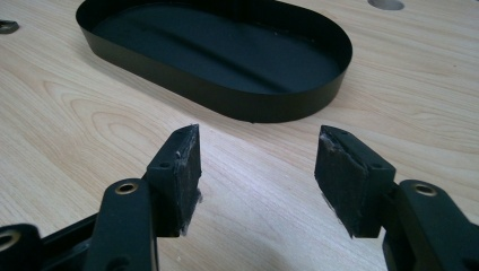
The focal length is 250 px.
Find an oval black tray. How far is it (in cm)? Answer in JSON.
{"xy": [252, 57], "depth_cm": 25.3}
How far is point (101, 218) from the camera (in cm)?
5.7
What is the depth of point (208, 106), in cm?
20.2
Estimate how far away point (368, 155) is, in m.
0.077
